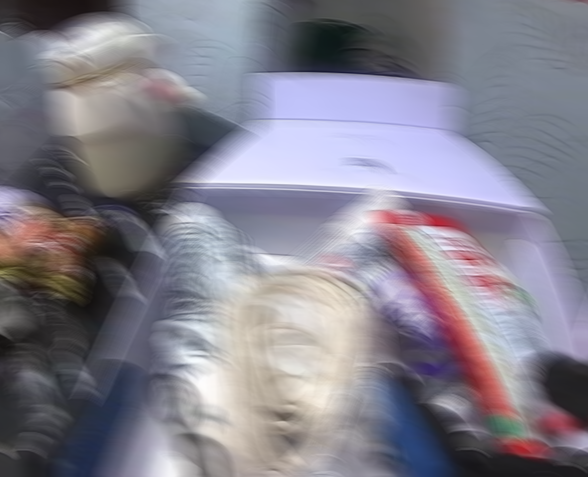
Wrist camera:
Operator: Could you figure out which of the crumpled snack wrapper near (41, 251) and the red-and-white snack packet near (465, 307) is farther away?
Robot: the crumpled snack wrapper
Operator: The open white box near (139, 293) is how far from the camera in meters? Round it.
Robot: 0.16 metres
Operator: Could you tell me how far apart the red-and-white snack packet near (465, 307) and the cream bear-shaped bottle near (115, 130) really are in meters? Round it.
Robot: 0.27 metres
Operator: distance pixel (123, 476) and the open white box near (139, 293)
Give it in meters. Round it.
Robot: 0.09 metres
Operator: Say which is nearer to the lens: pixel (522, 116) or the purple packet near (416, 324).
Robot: the purple packet near (416, 324)
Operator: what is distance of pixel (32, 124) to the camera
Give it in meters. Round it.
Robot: 0.37 metres
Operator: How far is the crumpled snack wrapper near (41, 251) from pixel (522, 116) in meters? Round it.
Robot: 0.50 metres
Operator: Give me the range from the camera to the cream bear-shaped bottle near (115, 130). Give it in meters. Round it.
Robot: 0.26 metres
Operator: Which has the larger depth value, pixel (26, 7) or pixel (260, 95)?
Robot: pixel (26, 7)
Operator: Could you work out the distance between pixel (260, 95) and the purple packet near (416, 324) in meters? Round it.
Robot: 0.33 metres
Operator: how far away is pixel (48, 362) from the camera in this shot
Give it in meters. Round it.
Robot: 0.19 metres
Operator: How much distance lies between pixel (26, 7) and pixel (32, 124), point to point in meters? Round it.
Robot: 3.29 metres
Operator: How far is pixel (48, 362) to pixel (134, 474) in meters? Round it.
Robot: 0.10 metres
